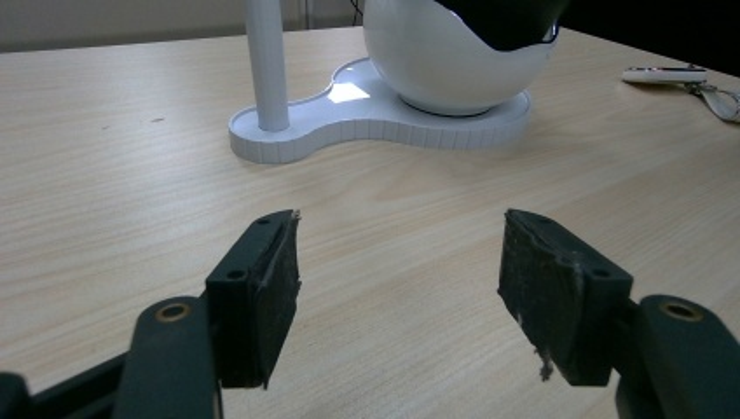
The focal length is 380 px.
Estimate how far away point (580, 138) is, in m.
0.297
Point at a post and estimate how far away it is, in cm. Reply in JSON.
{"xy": [266, 65], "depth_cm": 22.1}
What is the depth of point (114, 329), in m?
0.141
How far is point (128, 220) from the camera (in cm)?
18.8
